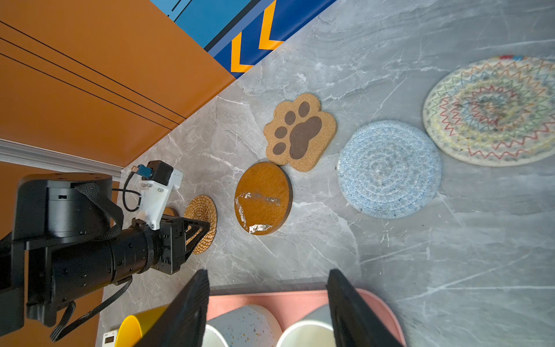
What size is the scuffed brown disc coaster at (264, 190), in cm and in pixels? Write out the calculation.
Physical size ≈ 10.7 cm
Edge pixels: (263, 162), (263, 234)
Apparent size = 234 − 162 = 72 px
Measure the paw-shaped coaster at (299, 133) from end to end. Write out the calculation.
Physical size ≈ 11.2 cm
Edge pixels: (278, 164), (318, 100)
Apparent size = √((318 − 278)² + (164 − 100)²) = 75 px
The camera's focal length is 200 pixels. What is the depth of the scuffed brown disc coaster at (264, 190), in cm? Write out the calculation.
Distance = focal length × physical size / apparent size = 200 × 10.7 / 72 = 29.7 cm
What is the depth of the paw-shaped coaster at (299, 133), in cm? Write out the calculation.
Distance = focal length × physical size / apparent size = 200 × 11.2 / 75 = 29.9 cm
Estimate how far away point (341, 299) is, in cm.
7.8
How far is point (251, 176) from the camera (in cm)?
33.2
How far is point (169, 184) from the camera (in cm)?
29.8
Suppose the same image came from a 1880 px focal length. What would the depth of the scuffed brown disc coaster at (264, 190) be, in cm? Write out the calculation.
Distance = focal length × physical size / apparent size = 1880 × 10.7 / 72 = 279.4 cm
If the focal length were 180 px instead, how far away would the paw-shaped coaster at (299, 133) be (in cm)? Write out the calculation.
Distance = focal length × physical size / apparent size = 180 × 11.2 / 75 = 26.9 cm
